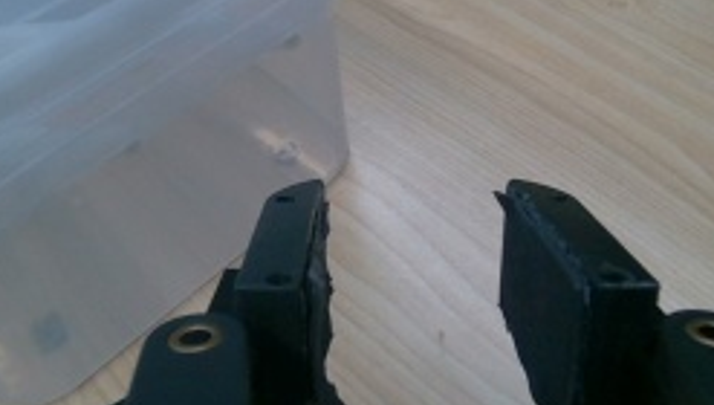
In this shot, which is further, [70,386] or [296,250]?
[70,386]

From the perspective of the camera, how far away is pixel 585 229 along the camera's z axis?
3.29 inches

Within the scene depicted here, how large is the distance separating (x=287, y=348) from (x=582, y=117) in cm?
23.7

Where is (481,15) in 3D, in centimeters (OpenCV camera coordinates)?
(6.4, -9.7, 32.1)

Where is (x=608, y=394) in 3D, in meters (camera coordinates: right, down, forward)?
(0.030, 0.023, 0.074)

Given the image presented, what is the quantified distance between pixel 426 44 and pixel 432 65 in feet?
0.048

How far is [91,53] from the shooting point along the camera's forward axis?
152 mm

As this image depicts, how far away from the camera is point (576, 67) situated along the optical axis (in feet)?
0.970

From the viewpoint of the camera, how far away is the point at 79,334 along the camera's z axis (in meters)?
0.210

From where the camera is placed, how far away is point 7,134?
14.7cm

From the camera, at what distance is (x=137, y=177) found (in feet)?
0.608

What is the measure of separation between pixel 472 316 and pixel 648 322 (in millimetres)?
162

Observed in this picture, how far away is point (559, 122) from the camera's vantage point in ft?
0.912

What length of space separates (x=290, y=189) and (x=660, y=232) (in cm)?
18.9

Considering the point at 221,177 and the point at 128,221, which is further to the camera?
the point at 221,177

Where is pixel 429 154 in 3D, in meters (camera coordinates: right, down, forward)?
(0.032, -0.021, 0.274)

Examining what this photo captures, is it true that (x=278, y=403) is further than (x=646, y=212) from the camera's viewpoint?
No

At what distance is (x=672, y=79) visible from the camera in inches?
11.28

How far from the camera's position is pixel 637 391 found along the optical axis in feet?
0.242

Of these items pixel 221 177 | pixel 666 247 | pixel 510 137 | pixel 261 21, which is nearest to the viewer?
pixel 261 21

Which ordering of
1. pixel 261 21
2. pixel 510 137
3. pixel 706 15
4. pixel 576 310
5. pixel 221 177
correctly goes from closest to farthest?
pixel 576 310 → pixel 261 21 → pixel 221 177 → pixel 510 137 → pixel 706 15

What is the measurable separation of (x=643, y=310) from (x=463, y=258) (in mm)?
174

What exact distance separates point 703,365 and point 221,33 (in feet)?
0.481
